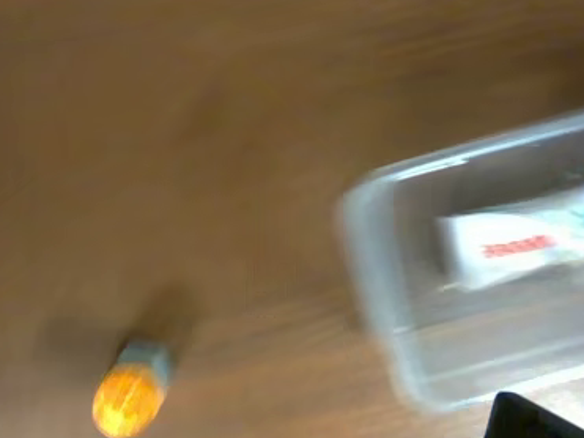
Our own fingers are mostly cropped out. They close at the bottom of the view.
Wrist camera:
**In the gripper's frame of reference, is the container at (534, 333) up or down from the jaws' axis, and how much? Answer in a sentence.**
The TCP, moving up or down in the gripper frame to center on the container at (534, 333), needs to go 0.149 m down.

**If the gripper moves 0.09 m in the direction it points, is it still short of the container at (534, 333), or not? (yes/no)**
yes

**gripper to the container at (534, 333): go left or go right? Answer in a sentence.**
To center on the container at (534, 333), the arm must translate right.

